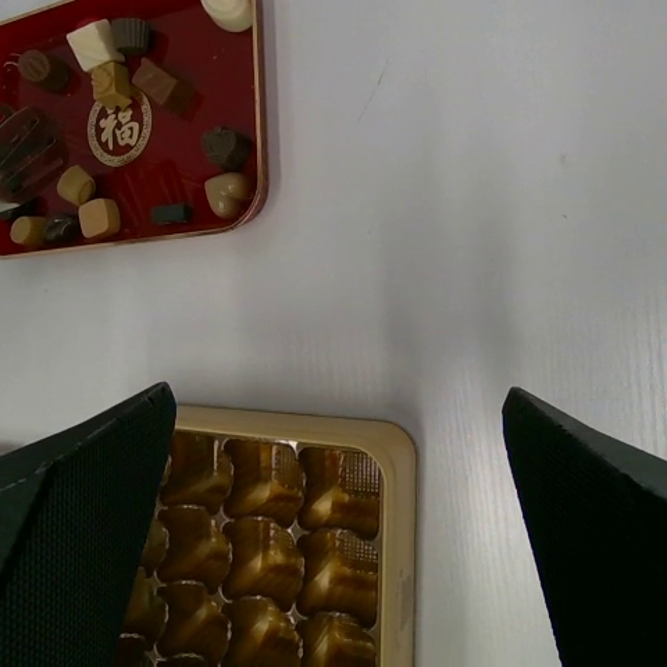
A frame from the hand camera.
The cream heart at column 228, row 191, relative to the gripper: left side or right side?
Going by the photo, left.
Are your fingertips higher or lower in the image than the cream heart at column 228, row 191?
The fingertips are lower in the image.
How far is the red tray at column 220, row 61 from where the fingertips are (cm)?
Distance is 27.6 cm.
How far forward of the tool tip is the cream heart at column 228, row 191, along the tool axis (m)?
Estimated 0.191 m.
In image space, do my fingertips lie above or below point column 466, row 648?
The fingertips appear above point column 466, row 648 in the image.
